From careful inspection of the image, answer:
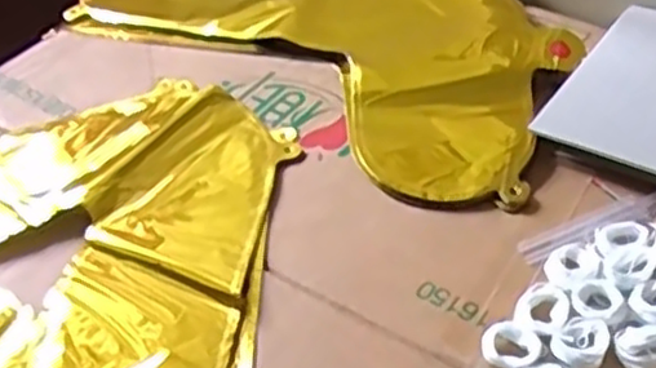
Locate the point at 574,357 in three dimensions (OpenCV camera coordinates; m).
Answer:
(0.119, 0.084, 0.410)

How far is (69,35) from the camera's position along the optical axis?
0.71 m

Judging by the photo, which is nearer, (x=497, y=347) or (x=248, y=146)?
(x=497, y=347)

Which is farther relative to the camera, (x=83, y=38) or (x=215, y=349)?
(x=83, y=38)

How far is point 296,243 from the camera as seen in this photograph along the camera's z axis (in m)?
0.49

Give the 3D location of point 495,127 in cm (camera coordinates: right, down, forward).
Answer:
(10.7, -3.6, 54.1)

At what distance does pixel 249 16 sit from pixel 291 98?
11.0cm

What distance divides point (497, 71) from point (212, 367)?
0.935ft

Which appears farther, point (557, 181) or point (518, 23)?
point (518, 23)

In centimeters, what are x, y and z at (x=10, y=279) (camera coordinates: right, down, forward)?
(-17.7, 5.3, 49.7)

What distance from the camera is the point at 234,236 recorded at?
1.621 ft

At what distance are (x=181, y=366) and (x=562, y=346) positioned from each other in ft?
0.61

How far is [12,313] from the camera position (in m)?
0.47

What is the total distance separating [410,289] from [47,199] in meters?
0.23

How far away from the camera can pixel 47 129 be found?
0.58 m

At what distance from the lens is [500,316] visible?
0.44 m

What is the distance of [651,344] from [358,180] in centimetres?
20.2

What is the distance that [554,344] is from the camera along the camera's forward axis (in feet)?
1.36

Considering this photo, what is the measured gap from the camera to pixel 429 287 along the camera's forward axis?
1.503 ft

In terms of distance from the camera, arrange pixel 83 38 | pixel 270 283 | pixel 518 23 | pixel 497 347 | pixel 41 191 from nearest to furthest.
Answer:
1. pixel 497 347
2. pixel 270 283
3. pixel 41 191
4. pixel 518 23
5. pixel 83 38

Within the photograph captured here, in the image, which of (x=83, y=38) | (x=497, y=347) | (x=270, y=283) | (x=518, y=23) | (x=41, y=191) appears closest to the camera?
(x=497, y=347)

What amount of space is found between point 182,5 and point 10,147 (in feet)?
0.67

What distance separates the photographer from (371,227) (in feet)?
1.64
